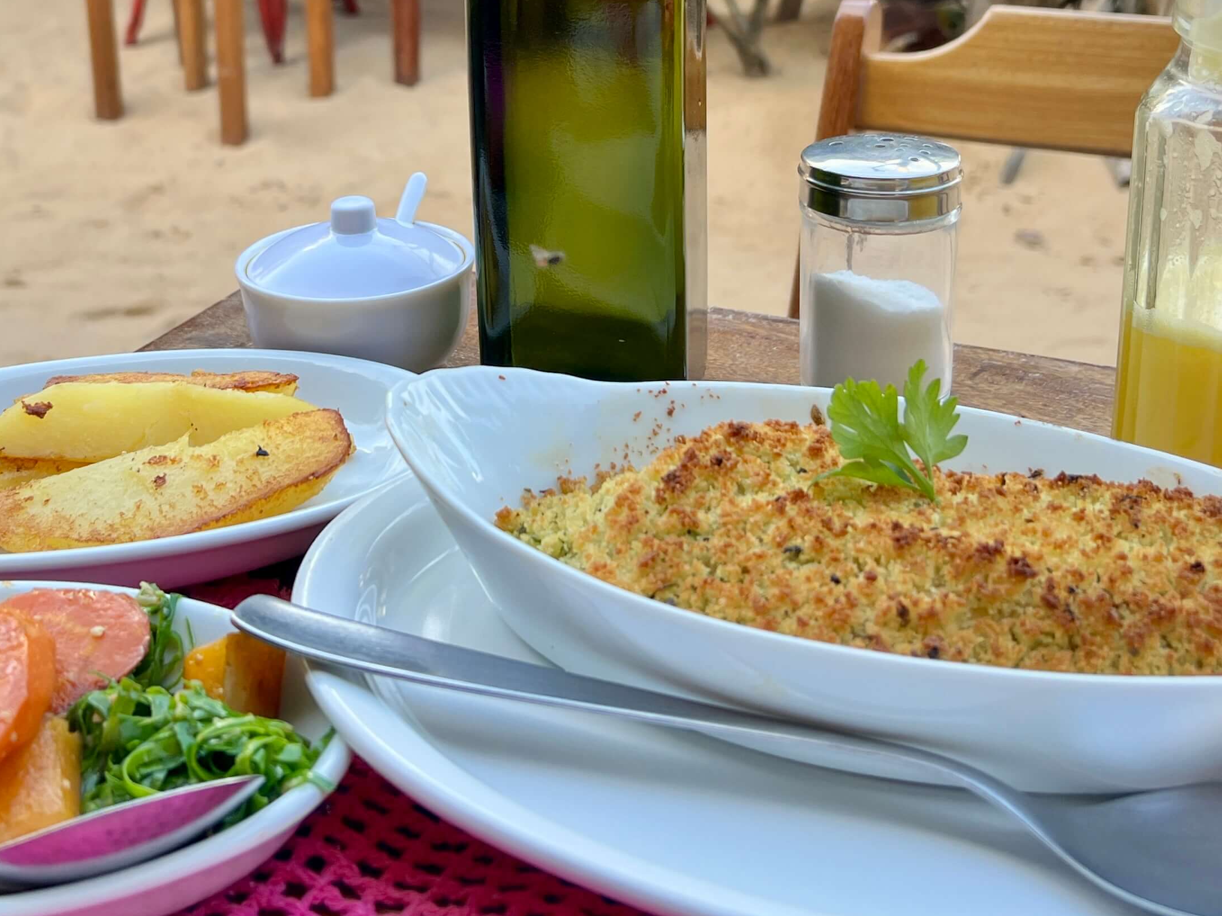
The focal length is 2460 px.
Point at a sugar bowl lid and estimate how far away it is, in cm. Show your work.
Position in the image: (354, 256)
Edges: (238, 268), (460, 247)
Span in pixels = √((460 - 238)² + (268 - 247)²) = 223 px
Physical span ≈ 8.2 cm
Distance from the camera = focal length × physical span / span in pixels = 2460 × 8.2 / 223 = 90.5 cm
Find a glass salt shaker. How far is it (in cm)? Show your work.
Position in the image: (878, 256)
Edges: (867, 379), (887, 133)
Span in pixels = √((887 - 867)² + (379 - 133)²) = 247 px
Physical span ≈ 8.3 cm
Distance from the camera = focal length × physical span / span in pixels = 2460 × 8.3 / 247 = 82.7 cm
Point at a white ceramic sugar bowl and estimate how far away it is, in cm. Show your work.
Position in the image: (359, 284)
Edges: (241, 287), (469, 284)
Span in pixels = √((469 - 241)² + (287 - 284)²) = 228 px
Physical span ≈ 8.3 cm
Distance from the camera = focal length × physical span / span in pixels = 2460 × 8.3 / 228 = 89.6 cm
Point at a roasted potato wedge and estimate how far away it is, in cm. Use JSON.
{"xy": [174, 489], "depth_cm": 75.2}
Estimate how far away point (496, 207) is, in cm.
83.4
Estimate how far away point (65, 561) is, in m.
0.717
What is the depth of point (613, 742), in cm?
65.4
